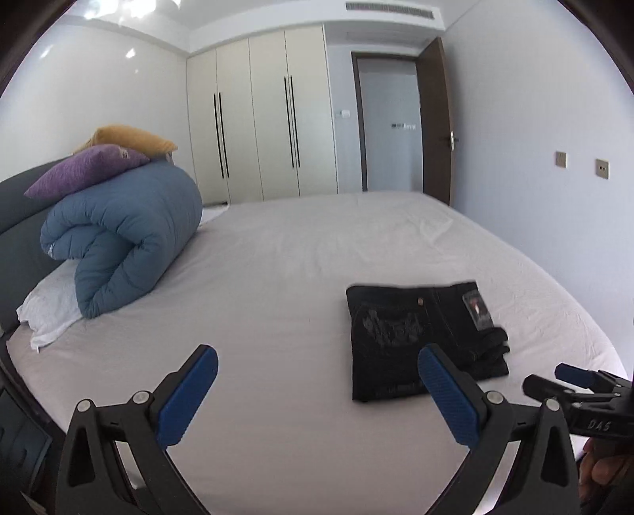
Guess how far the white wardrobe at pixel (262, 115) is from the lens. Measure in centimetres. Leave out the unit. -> 238.5
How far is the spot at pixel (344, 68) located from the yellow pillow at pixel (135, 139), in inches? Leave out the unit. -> 107.7
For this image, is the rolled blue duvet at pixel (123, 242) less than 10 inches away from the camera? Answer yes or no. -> no
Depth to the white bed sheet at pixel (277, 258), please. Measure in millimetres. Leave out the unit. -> 755
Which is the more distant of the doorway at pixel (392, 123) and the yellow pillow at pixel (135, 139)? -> doorway
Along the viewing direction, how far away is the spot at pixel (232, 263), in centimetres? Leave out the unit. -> 75.1
